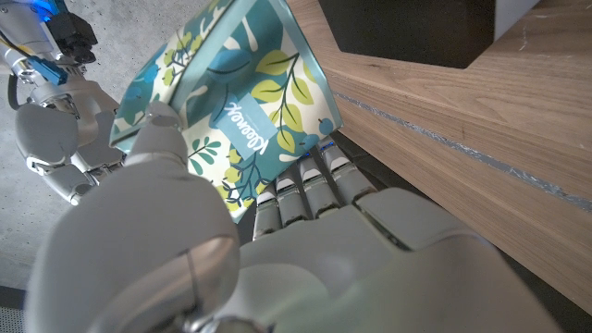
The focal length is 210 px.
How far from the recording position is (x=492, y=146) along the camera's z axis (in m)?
0.27

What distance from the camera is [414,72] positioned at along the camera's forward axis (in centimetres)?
30.1

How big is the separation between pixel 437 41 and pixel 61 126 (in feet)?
1.09

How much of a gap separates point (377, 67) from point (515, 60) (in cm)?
20.4

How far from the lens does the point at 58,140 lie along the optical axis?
199mm

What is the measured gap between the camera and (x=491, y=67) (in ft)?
0.68

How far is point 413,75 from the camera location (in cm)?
30.9

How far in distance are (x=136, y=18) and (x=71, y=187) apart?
77.1 centimetres

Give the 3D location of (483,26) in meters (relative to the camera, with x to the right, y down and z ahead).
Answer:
(0.115, -0.080, 0.125)

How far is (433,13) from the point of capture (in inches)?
5.16

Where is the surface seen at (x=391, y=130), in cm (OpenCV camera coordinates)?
(23.5, -8.7, 48.6)

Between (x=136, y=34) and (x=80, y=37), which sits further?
(x=136, y=34)

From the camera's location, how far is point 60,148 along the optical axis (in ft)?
0.65

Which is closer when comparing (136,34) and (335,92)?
(335,92)

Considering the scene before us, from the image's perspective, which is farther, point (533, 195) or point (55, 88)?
point (533, 195)

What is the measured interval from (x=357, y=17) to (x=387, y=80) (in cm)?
20.9

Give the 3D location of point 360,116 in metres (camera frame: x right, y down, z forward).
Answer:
(0.195, -0.144, 0.588)

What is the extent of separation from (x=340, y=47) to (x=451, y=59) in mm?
140

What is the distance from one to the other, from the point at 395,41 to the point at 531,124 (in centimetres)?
17.3

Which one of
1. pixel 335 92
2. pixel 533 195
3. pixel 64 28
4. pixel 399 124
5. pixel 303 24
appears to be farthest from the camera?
pixel 335 92

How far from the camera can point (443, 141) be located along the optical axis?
1.149 ft

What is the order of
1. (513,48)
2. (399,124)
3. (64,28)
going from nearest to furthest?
1. (513,48)
2. (64,28)
3. (399,124)

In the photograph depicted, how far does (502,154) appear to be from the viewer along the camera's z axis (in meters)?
0.27
